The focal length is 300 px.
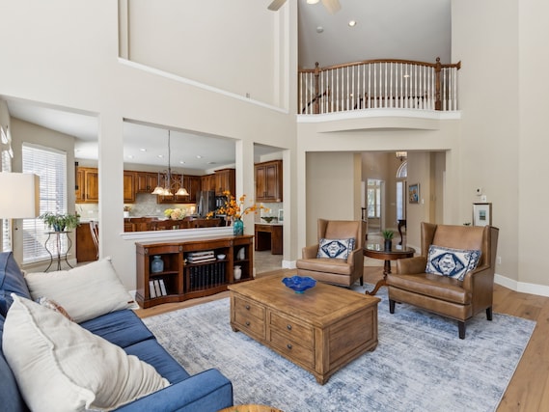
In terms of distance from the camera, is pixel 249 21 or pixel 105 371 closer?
pixel 105 371

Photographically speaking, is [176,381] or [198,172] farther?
[198,172]

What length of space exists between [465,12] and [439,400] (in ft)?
20.2

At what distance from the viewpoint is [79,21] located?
3418 mm

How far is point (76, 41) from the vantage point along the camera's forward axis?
3.40m

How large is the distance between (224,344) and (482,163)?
4784 mm

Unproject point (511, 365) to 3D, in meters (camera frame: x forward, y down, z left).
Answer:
(2.21, 1.23, -1.83)

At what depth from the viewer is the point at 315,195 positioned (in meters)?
6.62

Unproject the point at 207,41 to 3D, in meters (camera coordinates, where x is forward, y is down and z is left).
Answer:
(4.67, -2.58, 1.03)

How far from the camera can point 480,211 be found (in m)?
4.71

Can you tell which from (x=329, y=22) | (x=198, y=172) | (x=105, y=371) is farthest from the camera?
(x=198, y=172)

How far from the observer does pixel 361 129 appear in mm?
5422

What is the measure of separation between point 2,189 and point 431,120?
581 centimetres

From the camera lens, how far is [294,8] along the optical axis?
18.5 ft

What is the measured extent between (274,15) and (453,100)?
3.68 m

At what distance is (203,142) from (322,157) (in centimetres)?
266

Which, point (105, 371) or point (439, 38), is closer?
point (105, 371)

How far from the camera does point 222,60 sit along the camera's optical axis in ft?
15.9

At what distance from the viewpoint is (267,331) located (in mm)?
2431

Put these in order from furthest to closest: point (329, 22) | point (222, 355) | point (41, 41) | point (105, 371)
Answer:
1. point (329, 22)
2. point (41, 41)
3. point (222, 355)
4. point (105, 371)

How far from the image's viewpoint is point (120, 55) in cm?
382

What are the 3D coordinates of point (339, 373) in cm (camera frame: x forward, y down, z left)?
(215, 123, -48)

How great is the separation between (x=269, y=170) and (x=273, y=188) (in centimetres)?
49
